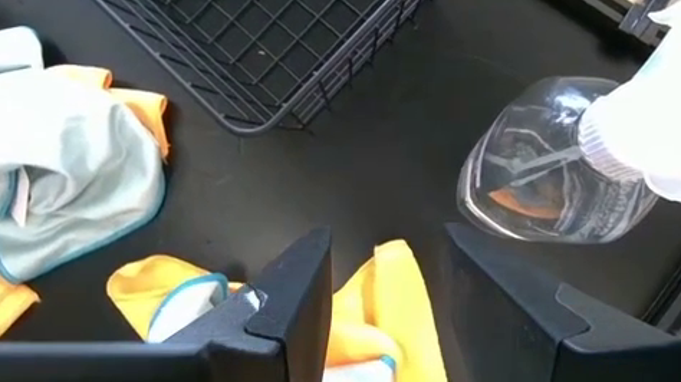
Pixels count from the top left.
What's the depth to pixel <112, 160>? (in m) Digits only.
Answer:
0.372
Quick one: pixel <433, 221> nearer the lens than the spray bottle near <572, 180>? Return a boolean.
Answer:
false
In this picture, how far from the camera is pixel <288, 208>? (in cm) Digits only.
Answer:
38.5
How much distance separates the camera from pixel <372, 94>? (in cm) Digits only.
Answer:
38.4
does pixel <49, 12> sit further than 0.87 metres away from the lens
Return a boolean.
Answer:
false
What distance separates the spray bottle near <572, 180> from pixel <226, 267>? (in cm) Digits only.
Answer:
28.0
